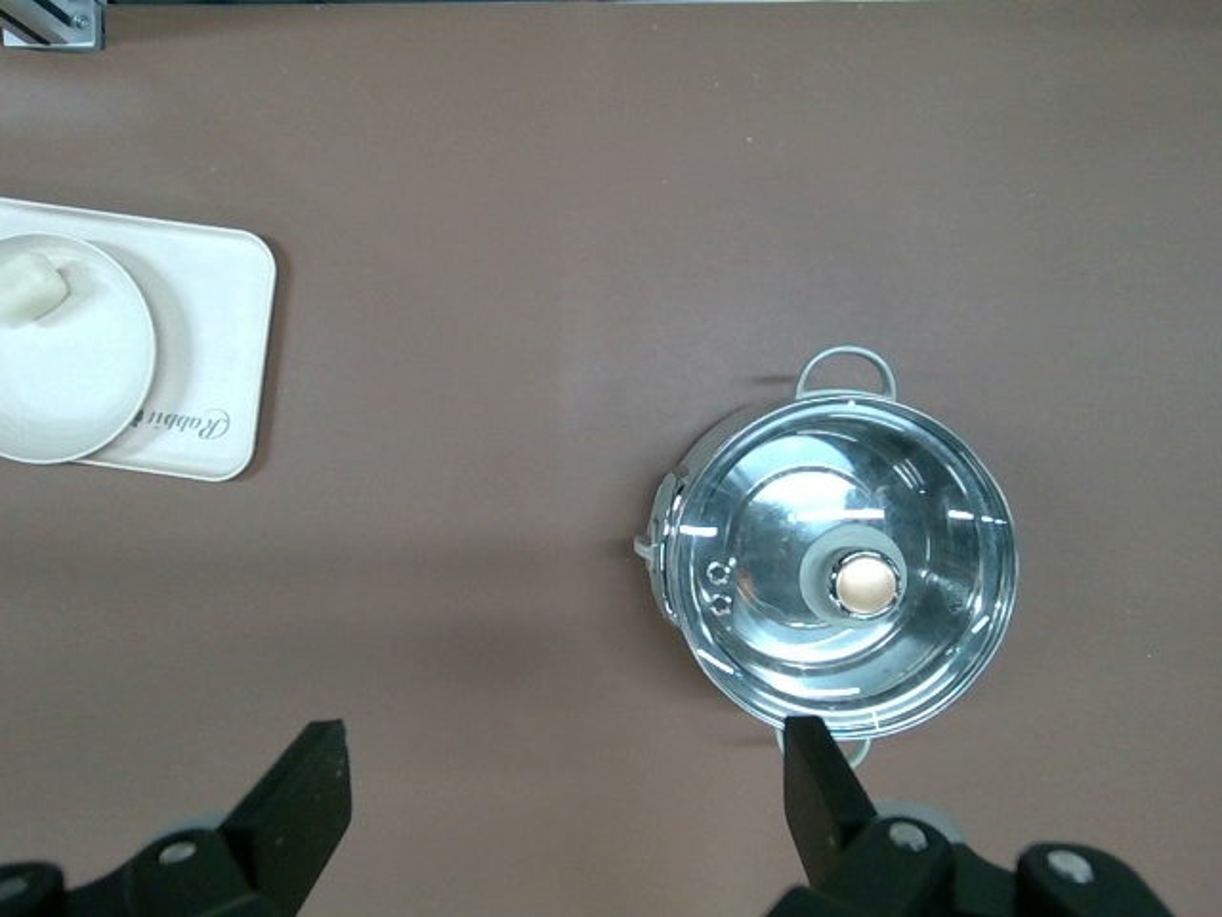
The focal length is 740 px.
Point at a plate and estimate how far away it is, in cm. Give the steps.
Location: (77, 383)
Edges: (78, 239), (78, 459)
Apparent size = 459 - 239 = 220 px
Physical size ≈ 19.2 cm
Distance = focal length · physical size / apparent size = 740 · 19.2 / 220 = 64.6 cm
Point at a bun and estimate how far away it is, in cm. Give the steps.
Location: (31, 287)
Edges: (34, 255), (34, 319)
Apparent size = 319 - 255 = 64 px
Physical size ≈ 5.6 cm
Distance = focal length · physical size / apparent size = 740 · 5.6 / 64 = 64.8 cm
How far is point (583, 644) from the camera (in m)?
0.646
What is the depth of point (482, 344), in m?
0.640
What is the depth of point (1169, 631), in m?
0.633
